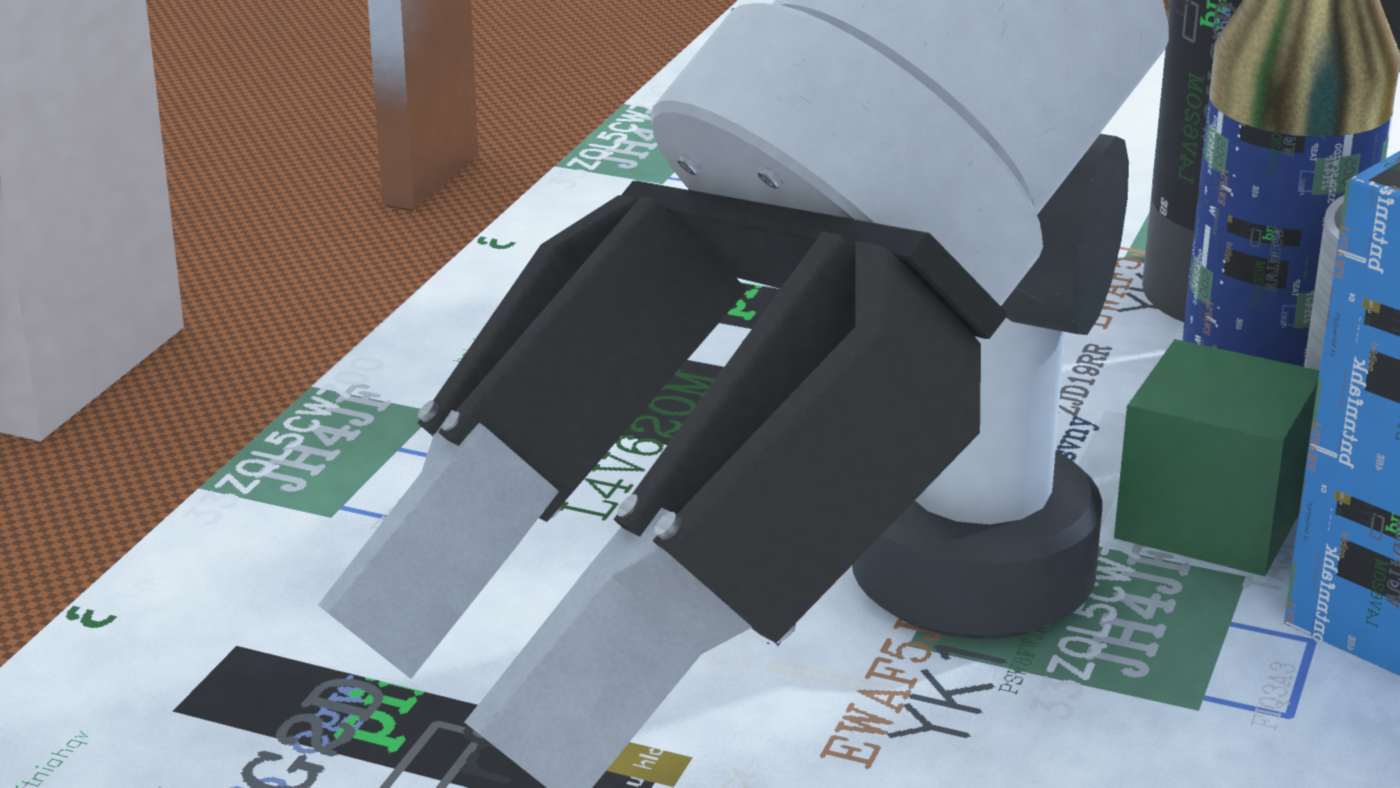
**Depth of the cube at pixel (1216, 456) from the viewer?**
Approximately 31.2 inches.

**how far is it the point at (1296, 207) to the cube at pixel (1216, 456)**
Approximately 4.4 inches.

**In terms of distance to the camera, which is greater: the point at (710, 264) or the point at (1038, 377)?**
The point at (1038, 377).

